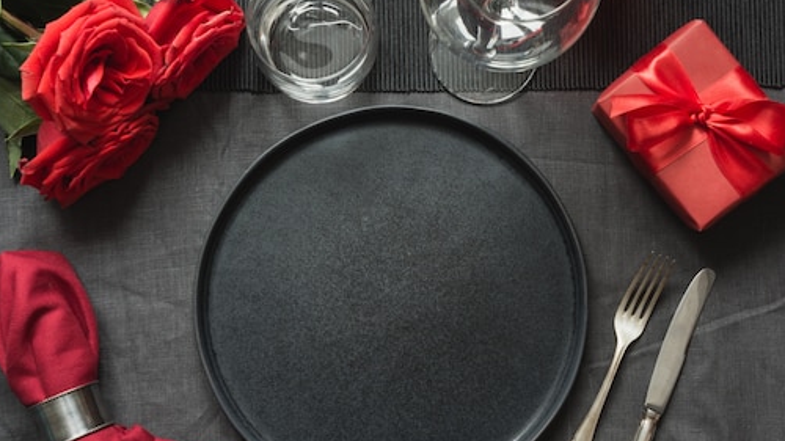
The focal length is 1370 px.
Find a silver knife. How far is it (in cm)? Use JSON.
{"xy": [653, 404], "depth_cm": 91.1}
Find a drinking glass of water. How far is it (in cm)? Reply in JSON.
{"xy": [313, 29], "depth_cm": 93.5}
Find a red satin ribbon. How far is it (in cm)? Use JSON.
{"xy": [704, 120], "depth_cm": 89.2}
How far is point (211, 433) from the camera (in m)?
0.920
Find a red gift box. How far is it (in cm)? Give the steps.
Pixel: (699, 126)
Edge pixels: (635, 65), (765, 184)
Apparent span = sqrt((765 - 635)^2 + (184 - 65)^2) = 176 px
Physical span ≈ 11.6 cm
Distance from the camera = focal length * physical span / apparent span = 1370 * 11.6 / 176 = 90.3 cm
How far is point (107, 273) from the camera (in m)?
0.928
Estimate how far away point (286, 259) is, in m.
0.927
